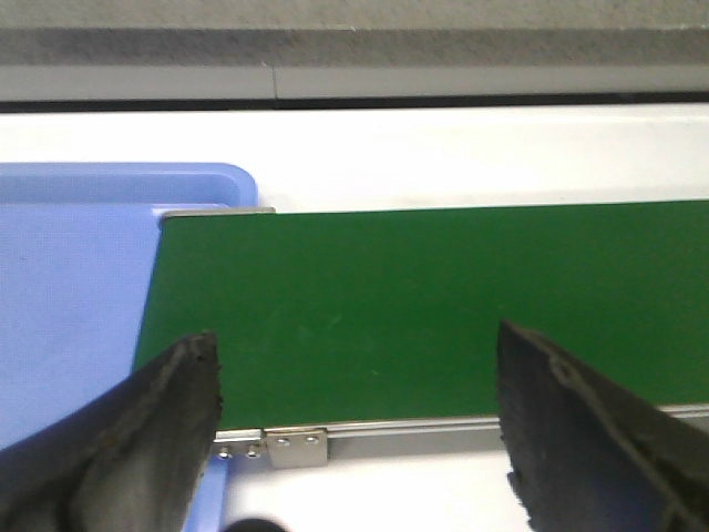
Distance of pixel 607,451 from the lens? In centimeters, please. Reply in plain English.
I'd estimate 7.7 centimeters.
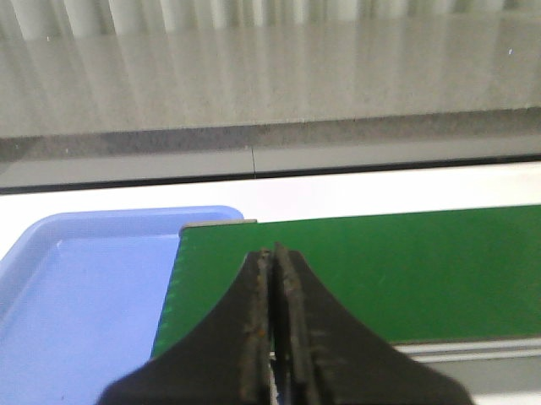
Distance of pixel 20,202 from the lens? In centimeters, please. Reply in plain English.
I'd estimate 60.0 centimeters.
